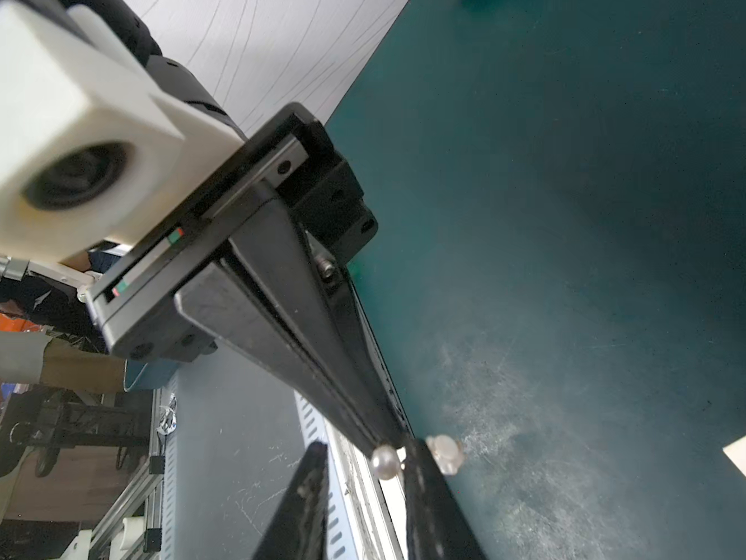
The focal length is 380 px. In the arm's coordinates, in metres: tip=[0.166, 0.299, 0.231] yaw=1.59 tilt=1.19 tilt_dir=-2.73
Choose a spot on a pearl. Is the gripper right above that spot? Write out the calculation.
Pearl: at (384, 460)
Going straight down, the gripper lands at: (382, 469)
Error right in the picture ≈ 0.001 m
Error up in the picture ≈ 0.002 m
Picture right, in the arm's axes = (cos(yaw), sin(yaw)) = (cos(1.59), sin(1.59)) = (-0.019, 1.000)
Picture up, in the arm's axes = (-sin(yaw), cos(yaw)) = (-1.000, -0.019)
Move = error right × picture right + error up × picture up = 0.001 × (-0.019, 1.000) + 0.002 × (-1.000, -0.019) = (-0.002, 0.001) m
New position = tip + move = (0.166, 0.299) + (-0.002, 0.001) = (0.164, 0.300) m
Distance to move = √((-0.002)² + 0.001²) = 0.002 m
Lined up (within 0.02 m)? 0.002 < 0.02, so yes
